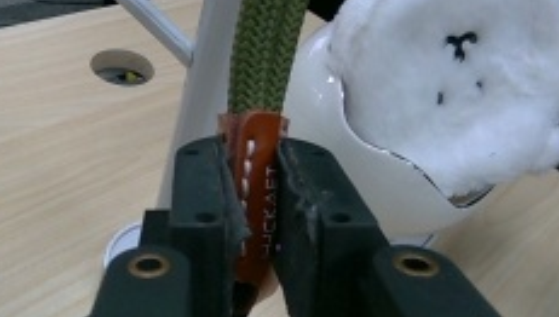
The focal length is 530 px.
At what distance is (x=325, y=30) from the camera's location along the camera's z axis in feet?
0.930

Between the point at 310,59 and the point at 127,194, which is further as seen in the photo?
the point at 127,194

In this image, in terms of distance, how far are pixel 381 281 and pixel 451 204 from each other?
210 millimetres

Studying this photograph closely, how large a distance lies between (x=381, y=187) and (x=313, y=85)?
59 millimetres

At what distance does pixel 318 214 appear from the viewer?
8.1 centimetres

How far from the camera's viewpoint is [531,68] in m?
0.297

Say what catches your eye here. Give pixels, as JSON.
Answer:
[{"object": "white post", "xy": [221, 37]}]

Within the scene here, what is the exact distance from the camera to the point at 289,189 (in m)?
0.092

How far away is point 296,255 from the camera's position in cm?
8.7

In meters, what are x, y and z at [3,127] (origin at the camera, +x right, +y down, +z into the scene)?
(-0.170, -0.019, 0.302)

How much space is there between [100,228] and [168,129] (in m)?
0.098

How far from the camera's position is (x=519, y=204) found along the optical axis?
41.9 cm

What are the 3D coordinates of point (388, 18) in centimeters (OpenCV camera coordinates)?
(4.9, -6.5, 24.8)

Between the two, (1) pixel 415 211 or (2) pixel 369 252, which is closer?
(2) pixel 369 252

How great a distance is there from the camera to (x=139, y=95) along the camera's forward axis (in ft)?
1.206

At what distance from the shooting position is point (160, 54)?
0.414 metres

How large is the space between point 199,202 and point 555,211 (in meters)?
0.409

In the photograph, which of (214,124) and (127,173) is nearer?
(214,124)
